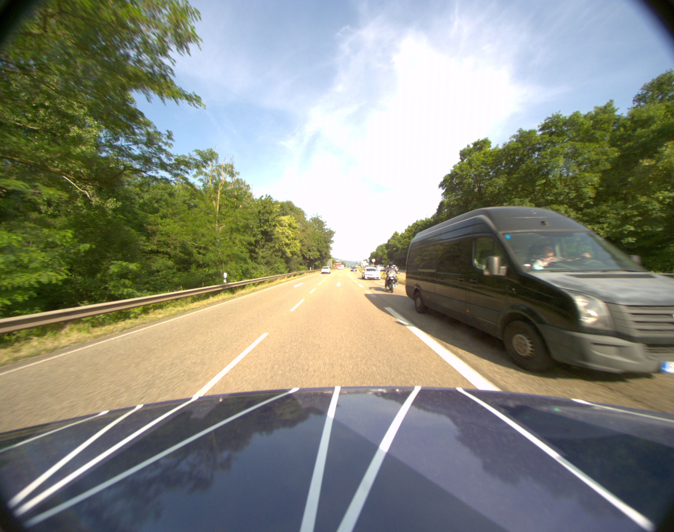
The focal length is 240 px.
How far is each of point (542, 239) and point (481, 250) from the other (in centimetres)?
91

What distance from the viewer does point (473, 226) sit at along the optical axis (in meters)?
4.87

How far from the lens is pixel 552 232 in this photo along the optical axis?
3993 mm

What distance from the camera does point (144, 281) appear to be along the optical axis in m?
12.8

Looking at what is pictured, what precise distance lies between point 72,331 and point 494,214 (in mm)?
10249

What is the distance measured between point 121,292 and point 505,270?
13.7 m

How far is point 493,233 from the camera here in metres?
4.19

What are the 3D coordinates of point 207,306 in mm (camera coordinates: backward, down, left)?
(-10738, 1712, 5929)

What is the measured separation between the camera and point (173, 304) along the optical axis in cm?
965

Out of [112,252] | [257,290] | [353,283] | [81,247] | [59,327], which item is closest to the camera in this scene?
[59,327]

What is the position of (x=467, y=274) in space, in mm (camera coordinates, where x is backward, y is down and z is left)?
(-4835, 131, -2634)

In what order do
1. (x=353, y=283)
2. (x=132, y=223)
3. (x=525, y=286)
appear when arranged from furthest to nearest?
(x=132, y=223), (x=353, y=283), (x=525, y=286)

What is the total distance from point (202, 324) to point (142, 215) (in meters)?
26.7

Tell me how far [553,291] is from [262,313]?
8.24 meters

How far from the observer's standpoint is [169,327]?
724 cm

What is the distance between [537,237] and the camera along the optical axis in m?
3.93

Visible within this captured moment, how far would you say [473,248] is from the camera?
458cm

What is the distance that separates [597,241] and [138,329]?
10890 mm

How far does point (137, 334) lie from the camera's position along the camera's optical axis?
654 cm

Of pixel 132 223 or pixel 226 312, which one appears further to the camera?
pixel 132 223

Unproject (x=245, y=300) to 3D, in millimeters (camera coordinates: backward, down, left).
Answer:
(-12582, 1722, 4933)

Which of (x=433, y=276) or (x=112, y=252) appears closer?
(x=433, y=276)

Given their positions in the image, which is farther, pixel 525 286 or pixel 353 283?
pixel 353 283
